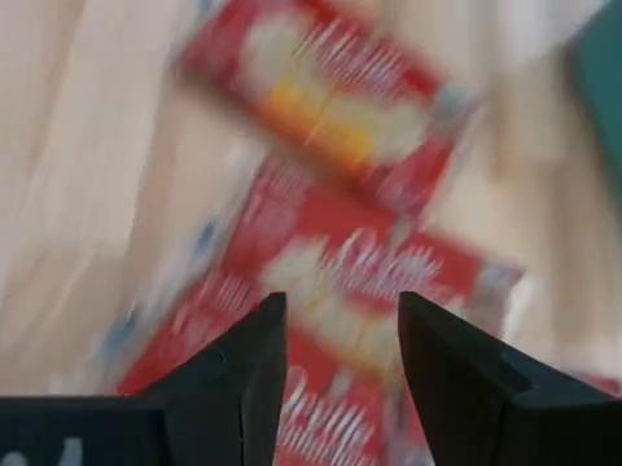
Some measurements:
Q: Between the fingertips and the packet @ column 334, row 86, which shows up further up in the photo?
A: the packet @ column 334, row 86
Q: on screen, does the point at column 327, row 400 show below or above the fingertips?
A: below
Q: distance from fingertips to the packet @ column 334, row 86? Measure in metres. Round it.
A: 0.17 metres
